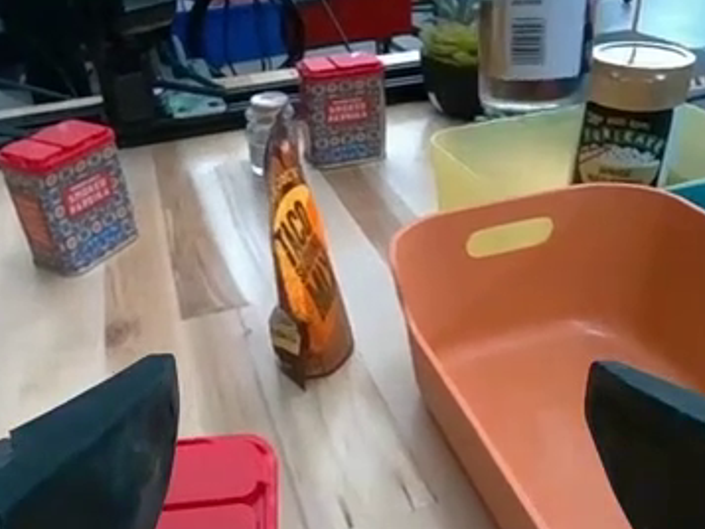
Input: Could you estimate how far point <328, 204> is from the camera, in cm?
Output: 47.4 cm
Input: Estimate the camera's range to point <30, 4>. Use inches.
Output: 30.4 in
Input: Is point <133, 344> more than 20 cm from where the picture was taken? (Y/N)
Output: Y
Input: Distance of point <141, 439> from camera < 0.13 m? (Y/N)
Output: Y
